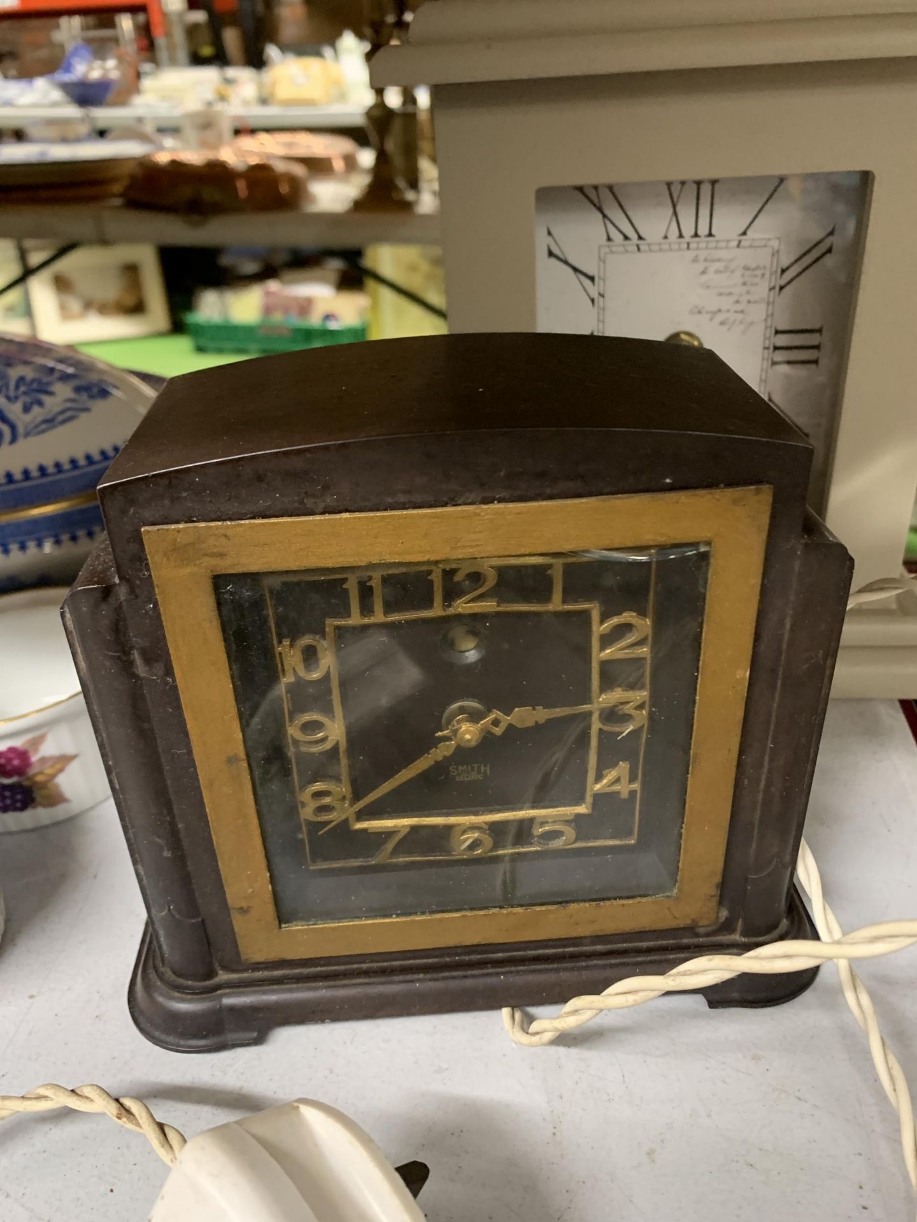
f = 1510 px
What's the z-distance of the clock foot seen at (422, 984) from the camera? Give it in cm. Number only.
40.2

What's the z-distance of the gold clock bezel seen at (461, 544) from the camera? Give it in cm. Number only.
34.5

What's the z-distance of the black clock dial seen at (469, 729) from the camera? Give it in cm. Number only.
38.2

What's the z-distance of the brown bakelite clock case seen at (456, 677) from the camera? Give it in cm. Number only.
37.7

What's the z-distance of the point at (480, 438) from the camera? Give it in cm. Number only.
33.3

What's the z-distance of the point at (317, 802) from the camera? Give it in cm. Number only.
38.6

